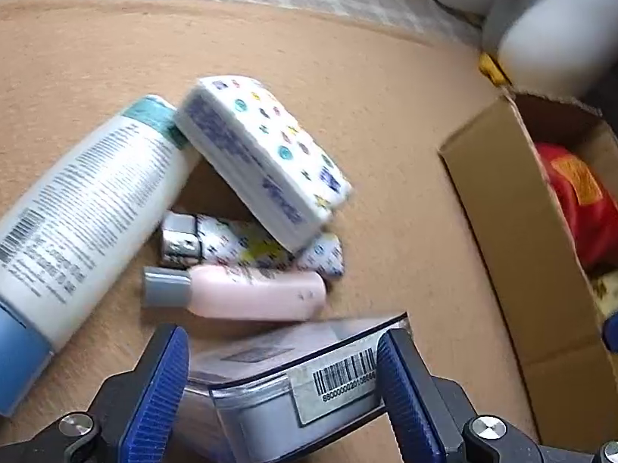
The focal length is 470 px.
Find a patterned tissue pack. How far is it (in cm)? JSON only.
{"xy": [266, 159], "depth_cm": 17.2}
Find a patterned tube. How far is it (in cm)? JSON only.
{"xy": [251, 250], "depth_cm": 19.0}
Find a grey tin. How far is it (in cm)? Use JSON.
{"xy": [296, 393], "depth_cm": 10.8}
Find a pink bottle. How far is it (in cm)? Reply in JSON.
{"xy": [243, 291], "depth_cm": 17.2}
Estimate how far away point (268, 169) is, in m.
0.173
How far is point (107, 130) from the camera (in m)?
0.174
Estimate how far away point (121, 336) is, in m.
0.163
